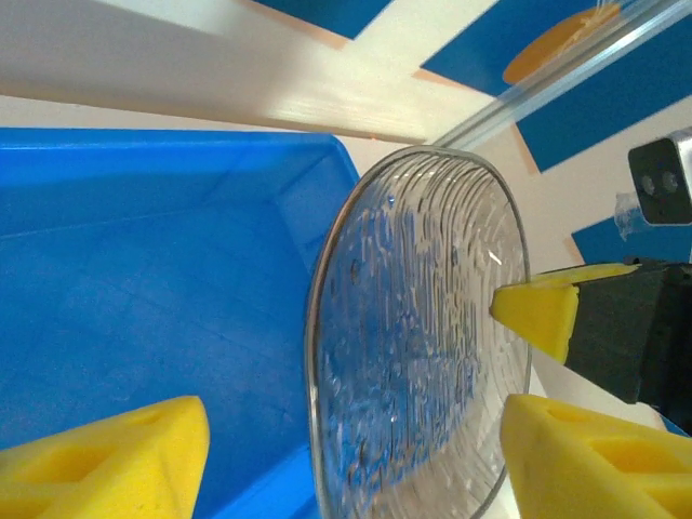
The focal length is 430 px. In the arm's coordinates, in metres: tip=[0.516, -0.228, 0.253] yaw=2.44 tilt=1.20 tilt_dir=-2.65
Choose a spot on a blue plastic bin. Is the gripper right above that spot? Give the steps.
Blue plastic bin: pixel (159, 251)
Where the gripper would land: (75, 495)
Offset right in the picture ≈ 0.004 m
Offset up in the picture ≈ 0.161 m
Picture right, in the arm's axes = (cos(yaw), sin(yaw)) = (cos(2.44), sin(2.44)) = (-0.764, 0.645)
Picture up, in the arm's axes = (-sin(yaw), cos(yaw)) = (-0.645, -0.764)
Move = offset right × picture right + offset up × picture up = 0.004 × (-0.764, 0.645) + 0.161 × (-0.645, -0.764) = (-0.107, -0.120) m
Goal = tip + move = (0.516, -0.228) + (-0.107, -0.120) = (0.409, -0.348) m
Length of the move = √((-0.107)² + (-0.120)²) = 0.161 m
Lined up (within 0.02 m)? 0.161 ≥ 0.02, so no
